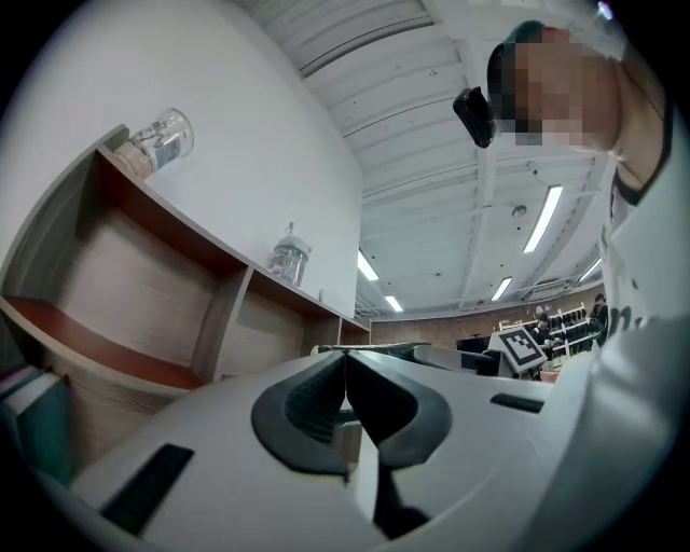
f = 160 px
1. Is the surface at <459, 306> farther from the camera than the surface at <474, 233>, or is it the other way around?
The surface at <459, 306>
2. Is the surface at <276, 270> farther from the camera than the surface at <492, 326>, or is it the other way around?
The surface at <492, 326>
3. Is the surface at <414, 297> farther from the camera than the surface at <302, 268>, or is it the other way around?
The surface at <414, 297>
